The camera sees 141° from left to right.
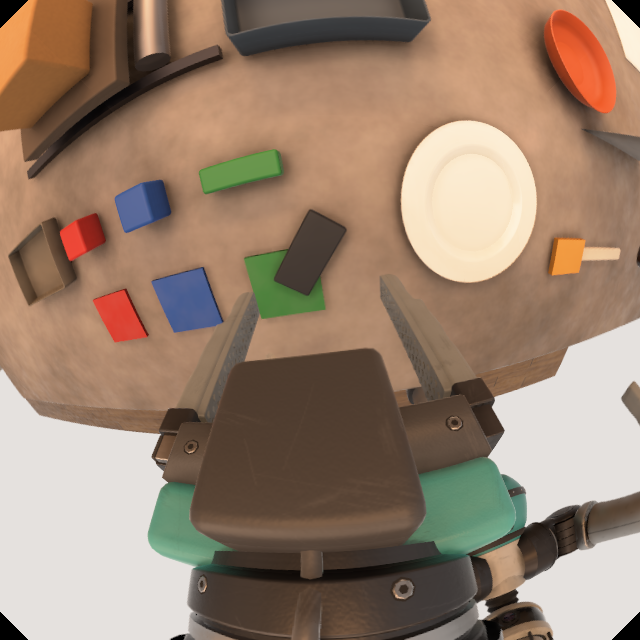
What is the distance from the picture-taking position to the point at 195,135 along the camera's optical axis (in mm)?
228

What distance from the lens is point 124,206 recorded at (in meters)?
0.220

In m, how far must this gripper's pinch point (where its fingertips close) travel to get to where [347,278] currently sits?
0.175

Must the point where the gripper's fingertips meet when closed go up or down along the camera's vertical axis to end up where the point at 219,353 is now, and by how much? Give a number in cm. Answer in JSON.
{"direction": "down", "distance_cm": 3.1}

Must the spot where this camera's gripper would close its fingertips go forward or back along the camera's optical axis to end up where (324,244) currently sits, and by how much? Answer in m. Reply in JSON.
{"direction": "forward", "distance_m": 0.128}

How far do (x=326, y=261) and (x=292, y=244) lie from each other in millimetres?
45

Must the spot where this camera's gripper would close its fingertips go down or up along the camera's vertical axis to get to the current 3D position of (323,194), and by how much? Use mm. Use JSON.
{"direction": "up", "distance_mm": 128}

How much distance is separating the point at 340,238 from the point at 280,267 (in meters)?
0.080

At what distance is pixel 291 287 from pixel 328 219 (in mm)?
96

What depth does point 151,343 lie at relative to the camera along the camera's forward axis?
385 mm

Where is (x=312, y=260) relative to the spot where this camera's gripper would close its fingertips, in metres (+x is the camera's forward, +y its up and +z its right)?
(0.138, 0.054, -0.008)

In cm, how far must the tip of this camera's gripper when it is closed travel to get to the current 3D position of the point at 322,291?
17.1

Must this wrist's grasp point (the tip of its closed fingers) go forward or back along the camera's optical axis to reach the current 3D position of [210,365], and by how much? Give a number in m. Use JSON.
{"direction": "back", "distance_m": 0.065}

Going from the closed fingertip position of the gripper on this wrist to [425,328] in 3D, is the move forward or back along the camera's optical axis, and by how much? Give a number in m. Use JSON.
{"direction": "back", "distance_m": 0.063}

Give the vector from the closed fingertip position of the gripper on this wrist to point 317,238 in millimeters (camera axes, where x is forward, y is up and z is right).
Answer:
(124, 78, -2)

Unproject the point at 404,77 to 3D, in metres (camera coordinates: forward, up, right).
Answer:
(0.196, 0.278, 0.097)

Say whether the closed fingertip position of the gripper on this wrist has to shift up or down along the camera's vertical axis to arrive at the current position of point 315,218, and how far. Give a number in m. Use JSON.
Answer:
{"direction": "up", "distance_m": 0.098}

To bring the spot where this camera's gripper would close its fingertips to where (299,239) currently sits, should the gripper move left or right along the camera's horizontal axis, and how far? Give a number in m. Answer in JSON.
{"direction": "left", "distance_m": 0.022}

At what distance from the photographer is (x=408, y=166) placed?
0.246 metres

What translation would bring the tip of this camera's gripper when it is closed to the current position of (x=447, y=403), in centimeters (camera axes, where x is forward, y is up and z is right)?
(-10.8, -3.8, 3.4)
